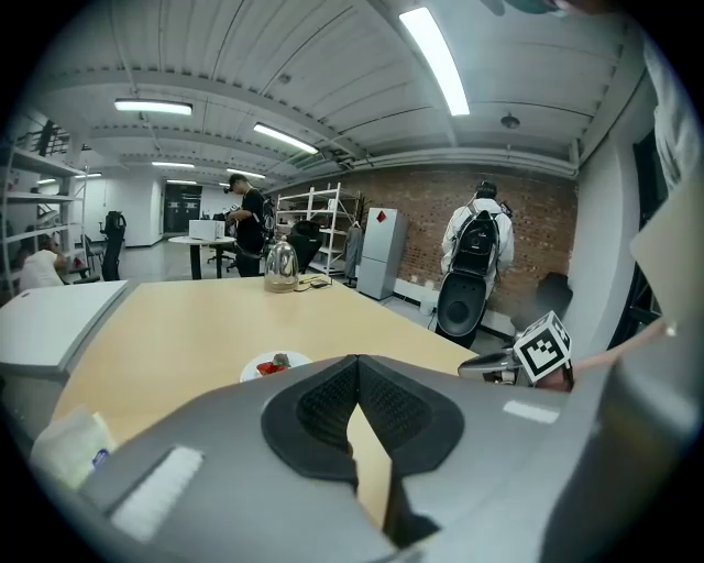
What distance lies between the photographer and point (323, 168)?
3.797 metres

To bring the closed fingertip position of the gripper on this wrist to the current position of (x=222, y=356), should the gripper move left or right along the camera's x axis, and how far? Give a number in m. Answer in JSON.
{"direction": "left", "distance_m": 0.299}

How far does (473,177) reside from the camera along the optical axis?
81.12 inches

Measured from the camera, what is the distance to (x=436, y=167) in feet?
7.888

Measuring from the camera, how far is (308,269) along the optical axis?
4017 millimetres

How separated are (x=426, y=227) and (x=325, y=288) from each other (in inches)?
97.22

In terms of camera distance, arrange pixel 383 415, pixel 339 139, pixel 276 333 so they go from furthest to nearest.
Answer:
pixel 339 139, pixel 276 333, pixel 383 415

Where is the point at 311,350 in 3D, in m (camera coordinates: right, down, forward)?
(-0.106, 0.183, 0.385)

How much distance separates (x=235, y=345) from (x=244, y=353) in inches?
1.50

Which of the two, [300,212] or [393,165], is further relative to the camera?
[300,212]

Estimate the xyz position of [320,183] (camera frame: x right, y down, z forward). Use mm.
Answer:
(-940, -2603, 4199)

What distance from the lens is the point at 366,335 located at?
0.486 meters

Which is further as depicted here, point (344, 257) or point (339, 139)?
point (344, 257)

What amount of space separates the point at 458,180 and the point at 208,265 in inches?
200.33

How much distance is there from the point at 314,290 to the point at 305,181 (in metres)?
5.021

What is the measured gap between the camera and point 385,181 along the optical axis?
3.033 metres

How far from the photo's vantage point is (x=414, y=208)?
275.2cm

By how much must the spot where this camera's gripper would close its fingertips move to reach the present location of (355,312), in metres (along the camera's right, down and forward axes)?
(-0.003, 0.085, 0.513)

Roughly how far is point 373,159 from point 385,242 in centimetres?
164.2

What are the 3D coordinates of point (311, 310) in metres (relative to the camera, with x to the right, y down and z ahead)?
(-0.154, 0.123, 0.583)

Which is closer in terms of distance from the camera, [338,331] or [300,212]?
[338,331]

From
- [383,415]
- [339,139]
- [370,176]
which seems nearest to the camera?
[383,415]

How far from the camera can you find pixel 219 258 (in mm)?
2097

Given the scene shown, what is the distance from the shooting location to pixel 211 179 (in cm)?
421.1

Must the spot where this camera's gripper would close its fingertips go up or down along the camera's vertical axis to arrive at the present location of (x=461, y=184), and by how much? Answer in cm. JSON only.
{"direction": "up", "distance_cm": 154.9}

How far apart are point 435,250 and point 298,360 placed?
109.22 inches

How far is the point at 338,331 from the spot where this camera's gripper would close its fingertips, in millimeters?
396
